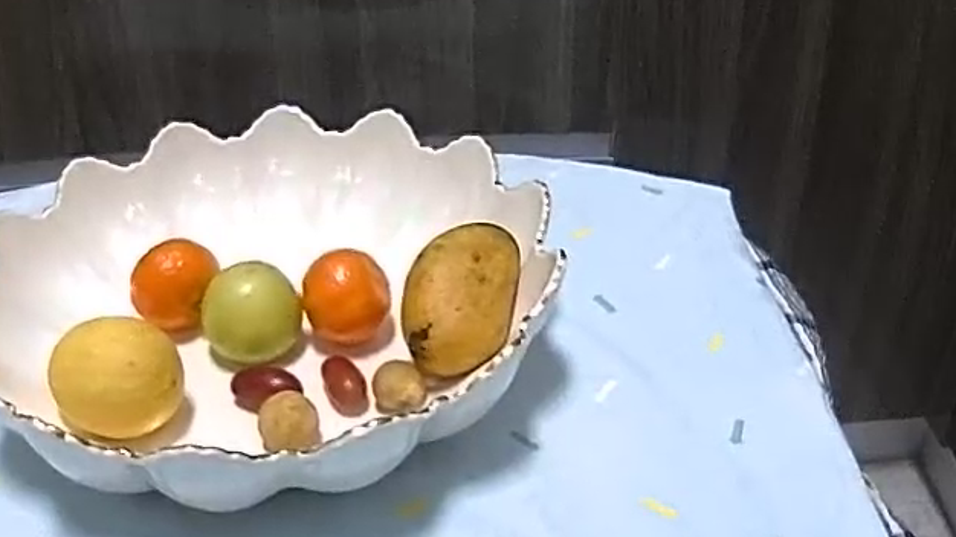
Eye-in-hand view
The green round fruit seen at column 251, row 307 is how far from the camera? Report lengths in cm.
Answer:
Around 42.5 centimeters.
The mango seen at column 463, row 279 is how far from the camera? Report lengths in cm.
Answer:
Around 40.5 centimeters.
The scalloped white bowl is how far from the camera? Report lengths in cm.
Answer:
Around 52.5 centimeters.
